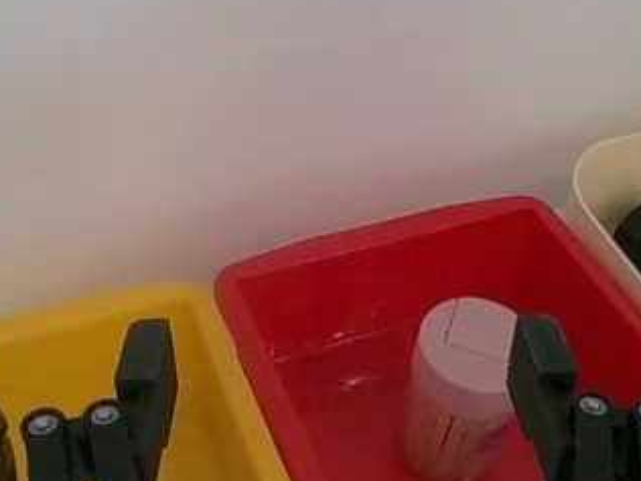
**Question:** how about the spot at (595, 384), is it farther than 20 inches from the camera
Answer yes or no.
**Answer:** No.

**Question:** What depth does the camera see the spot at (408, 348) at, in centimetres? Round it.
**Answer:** 45

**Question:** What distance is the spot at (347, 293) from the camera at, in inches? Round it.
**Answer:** 17

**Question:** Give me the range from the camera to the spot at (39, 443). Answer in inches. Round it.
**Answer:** 6

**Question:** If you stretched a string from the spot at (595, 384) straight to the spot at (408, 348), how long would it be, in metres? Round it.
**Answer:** 0.10

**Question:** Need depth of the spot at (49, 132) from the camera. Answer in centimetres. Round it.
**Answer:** 36

